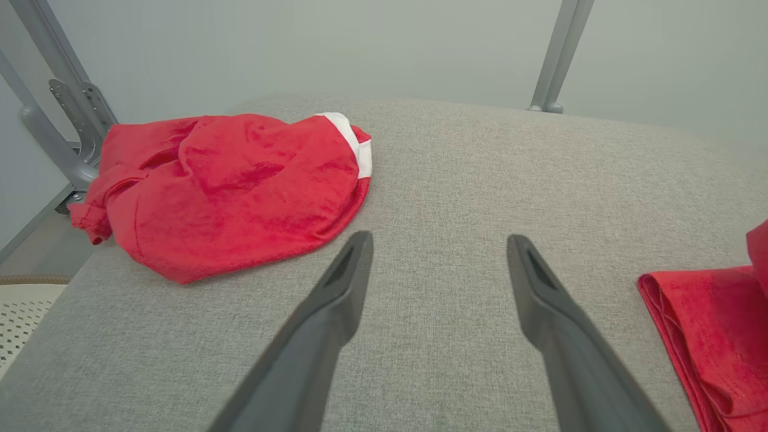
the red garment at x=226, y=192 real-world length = 237 millimeters
